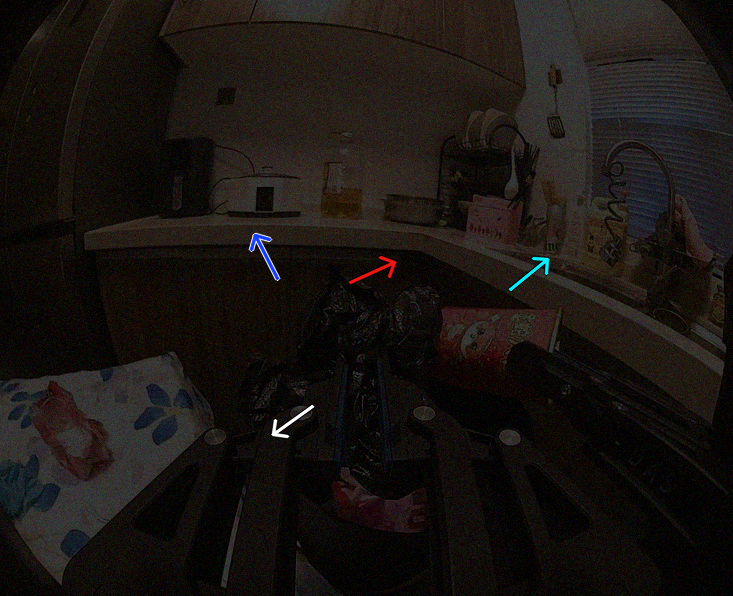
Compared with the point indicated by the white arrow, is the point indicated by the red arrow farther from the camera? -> Yes
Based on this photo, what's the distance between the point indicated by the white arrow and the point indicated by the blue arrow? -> 62.3 cm
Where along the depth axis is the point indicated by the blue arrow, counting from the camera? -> 62.0 cm
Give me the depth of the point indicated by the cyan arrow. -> 70.0 cm
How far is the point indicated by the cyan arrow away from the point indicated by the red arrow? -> 46.8 cm
